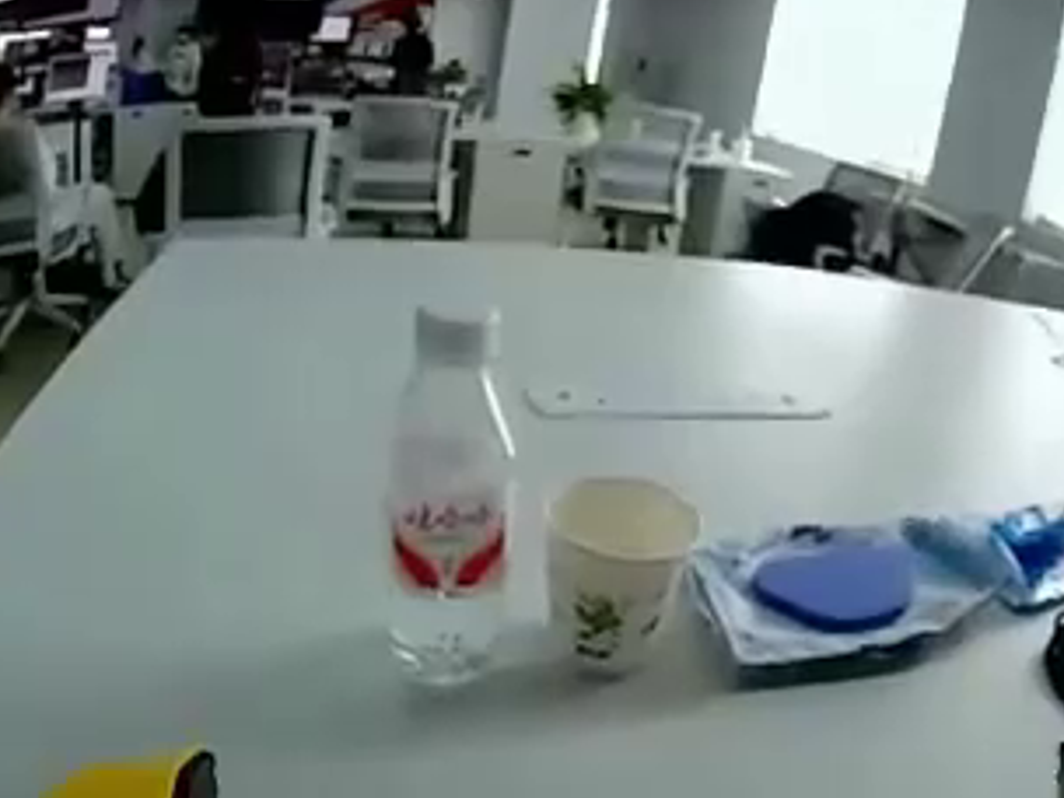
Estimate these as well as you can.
In this frame rotated by 180 degrees, is the paper cup to the right or left of the blue packet at pixel 1016,544? Format: JSON
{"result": "right"}
Suppose a person claims the paper cup is farther from the lens than the blue packet at pixel 1016,544. Is that person right or wrong? Format: JSON
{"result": "wrong"}
If a cloth is pulled across the picture starting from the right edge, which gets covered first: the blue packet at pixel 1016,544 or the flat white strip? Format: JSON
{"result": "the blue packet"}
If a ripple spread out evenly in all directions from the camera, which object would it pass second, the paper cup or the flat white strip? Format: JSON
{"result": "the flat white strip"}
